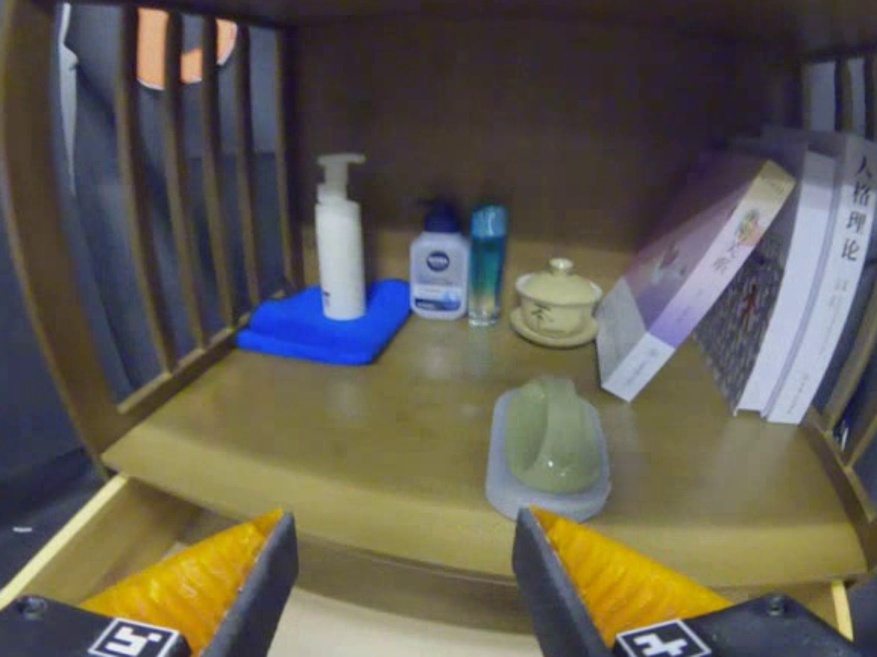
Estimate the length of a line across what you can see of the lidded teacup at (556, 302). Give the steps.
True span ≈ 7.6 cm
Opposite edges: (514, 297), (595, 308)
Apparent span = sqrt((595 - 514)^2 + (308 - 297)^2) = 82 px
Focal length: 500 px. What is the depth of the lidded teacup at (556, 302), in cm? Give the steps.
Distance = focal length * true span / apparent span = 500 * 7.6 / 82 = 46.3 cm
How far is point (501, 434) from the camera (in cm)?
30.3
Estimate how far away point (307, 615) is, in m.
0.31
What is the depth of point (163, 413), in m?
0.36
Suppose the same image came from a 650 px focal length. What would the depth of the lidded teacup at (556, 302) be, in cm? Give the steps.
Distance = focal length * true span / apparent span = 650 * 7.6 / 82 = 60.2 cm
